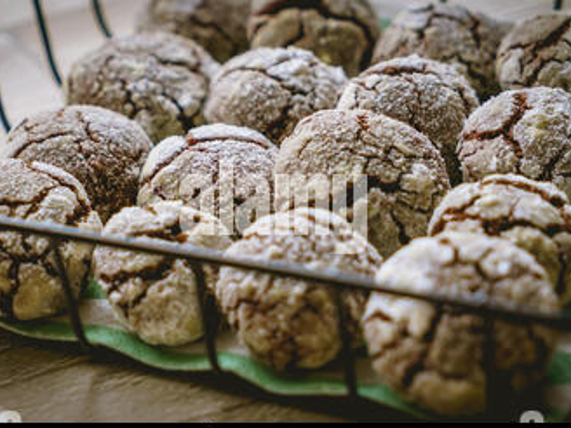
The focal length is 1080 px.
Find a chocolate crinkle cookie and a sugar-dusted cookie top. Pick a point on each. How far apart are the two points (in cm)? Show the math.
Chocolate crinkle cookie: at (453, 336), depth: about 23.2 cm
Sugar-dusted cookie top: at (14, 253), depth: about 28.1 cm
Difference in the image plane: about 10.8 cm
Depth difference = 28.1 - 23.2 = 4.9 cm
Total distance = sqrt(difference in the image plane^2 + depth difference^2) = sqrt(10.8^2 + 4.9^2) = 11.9 cm
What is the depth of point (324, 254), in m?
0.256
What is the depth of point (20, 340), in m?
0.293
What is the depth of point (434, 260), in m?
0.240
